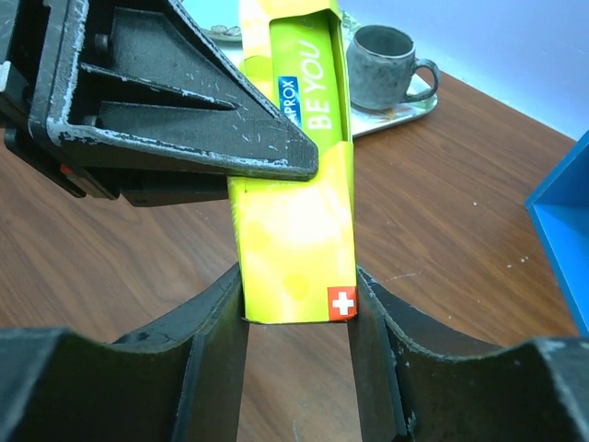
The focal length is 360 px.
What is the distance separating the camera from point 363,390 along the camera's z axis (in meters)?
0.111

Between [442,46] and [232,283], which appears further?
[442,46]

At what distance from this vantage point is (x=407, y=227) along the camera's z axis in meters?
0.405

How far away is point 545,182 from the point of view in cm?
40.2

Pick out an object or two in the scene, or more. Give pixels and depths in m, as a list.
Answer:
- carton [294,231]: 0.125 m

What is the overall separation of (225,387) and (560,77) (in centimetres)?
61.8

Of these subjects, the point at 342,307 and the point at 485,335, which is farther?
the point at 485,335

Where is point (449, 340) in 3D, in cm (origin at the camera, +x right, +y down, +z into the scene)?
(2.9, 2.2, 7.1)

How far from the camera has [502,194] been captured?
44.3 centimetres

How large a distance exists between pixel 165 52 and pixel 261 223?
67 millimetres

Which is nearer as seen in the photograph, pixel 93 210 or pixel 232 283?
pixel 232 283

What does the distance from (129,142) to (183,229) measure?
0.951 feet

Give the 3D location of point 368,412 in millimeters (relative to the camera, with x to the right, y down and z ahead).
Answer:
(19, 54, 104)

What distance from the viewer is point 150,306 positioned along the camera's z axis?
1.102 feet

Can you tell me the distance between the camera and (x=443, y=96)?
21.87 inches

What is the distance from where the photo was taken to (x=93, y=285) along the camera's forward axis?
34.4 centimetres

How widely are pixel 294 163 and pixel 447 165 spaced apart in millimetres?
397

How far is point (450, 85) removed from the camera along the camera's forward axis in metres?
0.574
